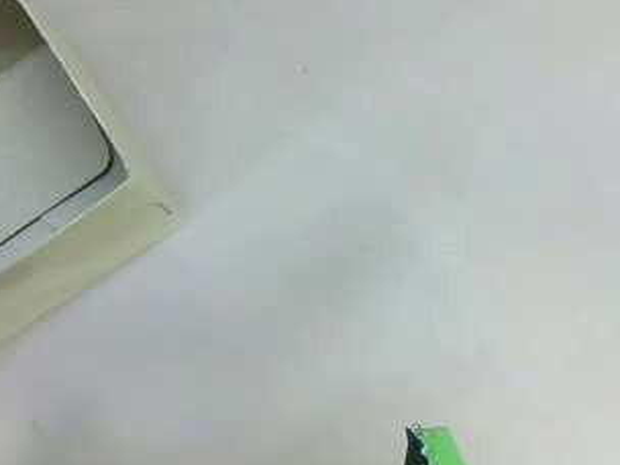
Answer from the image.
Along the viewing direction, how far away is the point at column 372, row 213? Approximately 9.6 in.
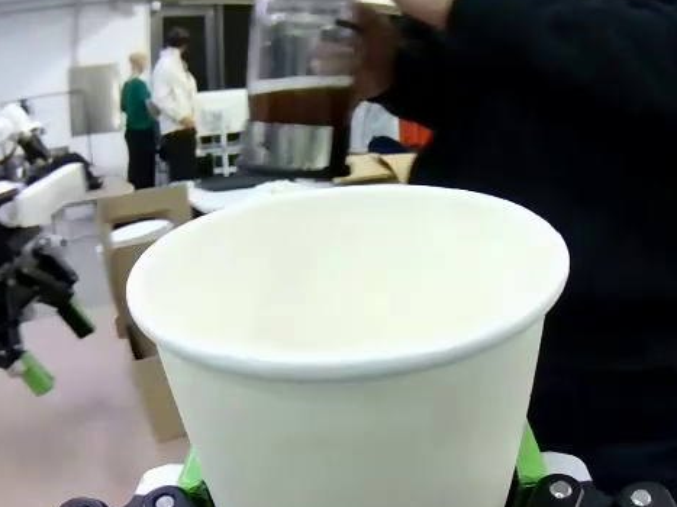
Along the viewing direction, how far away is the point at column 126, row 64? Approximately 221.7 in.
